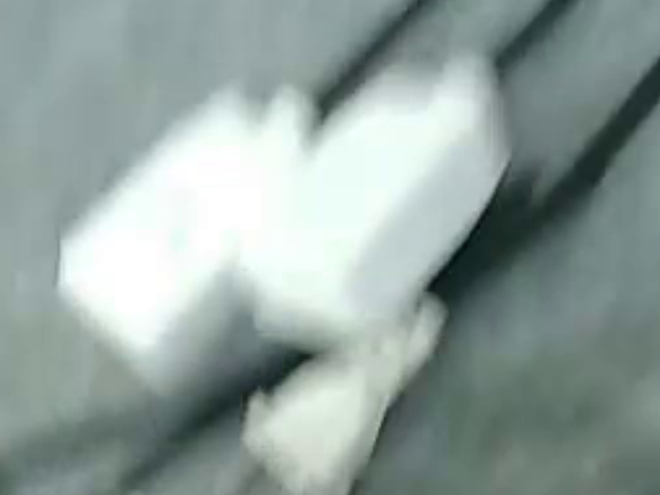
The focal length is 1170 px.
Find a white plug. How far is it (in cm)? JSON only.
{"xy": [150, 280], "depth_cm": 22.5}
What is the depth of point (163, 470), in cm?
23.2
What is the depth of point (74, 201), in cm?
26.4
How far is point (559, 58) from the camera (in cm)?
23.3
